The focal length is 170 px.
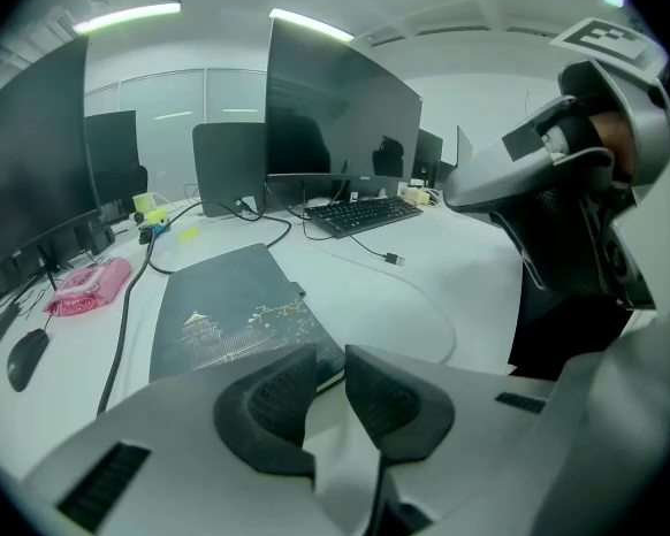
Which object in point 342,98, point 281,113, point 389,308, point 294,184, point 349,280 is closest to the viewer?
point 389,308

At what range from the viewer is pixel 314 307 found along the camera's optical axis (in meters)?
0.19

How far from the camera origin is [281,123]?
28.2 centimetres

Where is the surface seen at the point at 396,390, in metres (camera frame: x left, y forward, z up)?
(-0.026, 0.065, -0.053)

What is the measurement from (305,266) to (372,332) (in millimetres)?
142

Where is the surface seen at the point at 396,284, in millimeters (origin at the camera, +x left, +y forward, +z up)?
(-85, 234, -23)

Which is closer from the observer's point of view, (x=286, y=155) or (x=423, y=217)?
(x=286, y=155)

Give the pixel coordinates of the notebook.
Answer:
[234, 308]

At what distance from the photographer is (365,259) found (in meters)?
0.29

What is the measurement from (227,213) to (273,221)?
13.7cm

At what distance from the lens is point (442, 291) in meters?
0.22

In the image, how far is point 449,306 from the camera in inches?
7.82

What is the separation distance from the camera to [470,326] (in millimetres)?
170

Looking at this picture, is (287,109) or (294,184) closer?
(287,109)

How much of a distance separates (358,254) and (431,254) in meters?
0.15

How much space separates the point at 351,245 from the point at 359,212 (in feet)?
0.52

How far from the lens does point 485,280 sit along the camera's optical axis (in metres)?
0.25

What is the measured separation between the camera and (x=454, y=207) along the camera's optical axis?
10.9 centimetres
